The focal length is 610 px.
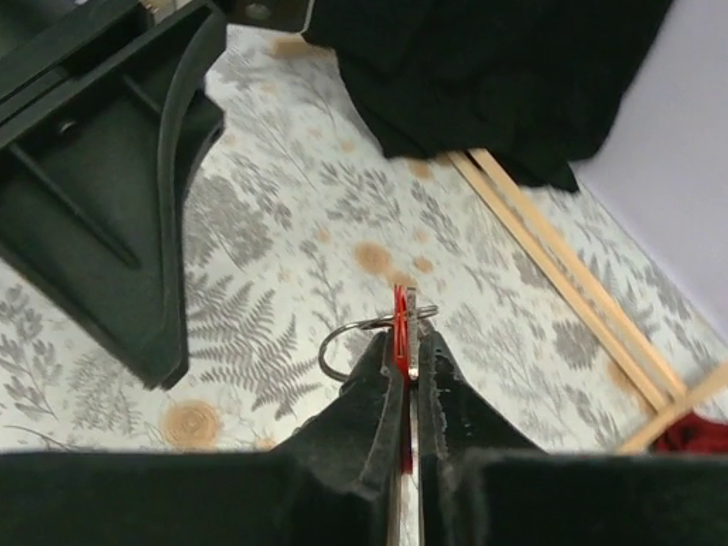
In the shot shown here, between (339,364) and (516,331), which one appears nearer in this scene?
(339,364)

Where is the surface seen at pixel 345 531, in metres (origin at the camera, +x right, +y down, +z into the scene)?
(-0.001, 0.020, 0.048)

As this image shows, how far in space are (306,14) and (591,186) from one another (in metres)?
0.65

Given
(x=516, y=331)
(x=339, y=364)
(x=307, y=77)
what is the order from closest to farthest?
1. (x=339, y=364)
2. (x=516, y=331)
3. (x=307, y=77)

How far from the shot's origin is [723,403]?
2.103 feet

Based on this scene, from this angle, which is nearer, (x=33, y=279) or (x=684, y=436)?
(x=33, y=279)

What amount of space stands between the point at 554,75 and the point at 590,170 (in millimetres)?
144

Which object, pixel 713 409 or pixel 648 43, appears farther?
pixel 648 43

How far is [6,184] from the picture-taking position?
0.19m

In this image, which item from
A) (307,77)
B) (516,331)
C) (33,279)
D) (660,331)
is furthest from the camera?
(307,77)

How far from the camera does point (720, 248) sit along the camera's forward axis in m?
0.70

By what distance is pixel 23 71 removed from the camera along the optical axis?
18.9cm

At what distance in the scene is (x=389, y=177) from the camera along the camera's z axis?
686mm

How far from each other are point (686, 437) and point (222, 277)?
45.3cm

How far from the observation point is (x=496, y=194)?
709 mm

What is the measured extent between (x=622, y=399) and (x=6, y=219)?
56.7 cm

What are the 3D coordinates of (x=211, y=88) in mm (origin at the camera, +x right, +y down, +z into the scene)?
(-164, -201, 679)

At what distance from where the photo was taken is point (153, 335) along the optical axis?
7.59 inches

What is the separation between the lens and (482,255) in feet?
2.16

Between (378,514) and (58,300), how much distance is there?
16.7 cm

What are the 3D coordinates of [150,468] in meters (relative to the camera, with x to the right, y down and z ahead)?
(-0.012, 0.011, 0.036)

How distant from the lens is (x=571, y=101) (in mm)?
763

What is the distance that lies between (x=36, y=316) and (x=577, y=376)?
476mm
